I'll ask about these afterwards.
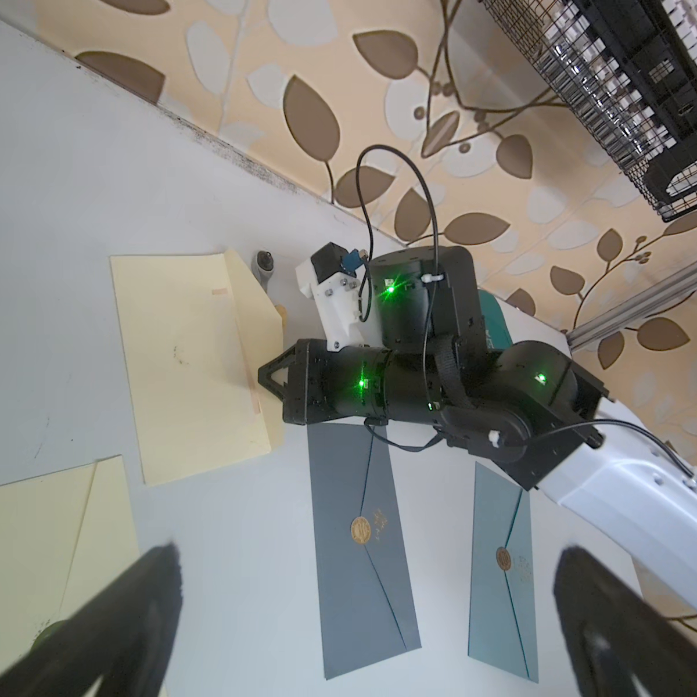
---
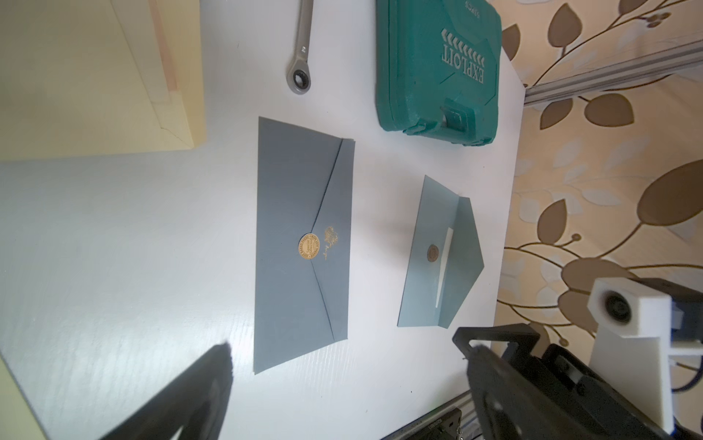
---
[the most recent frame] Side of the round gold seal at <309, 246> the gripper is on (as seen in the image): right
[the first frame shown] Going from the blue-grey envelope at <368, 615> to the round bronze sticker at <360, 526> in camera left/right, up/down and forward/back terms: 0.8 cm to the left, 6.8 cm up and 3.6 cm forward.
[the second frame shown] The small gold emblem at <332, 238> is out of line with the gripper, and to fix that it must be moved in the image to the right.
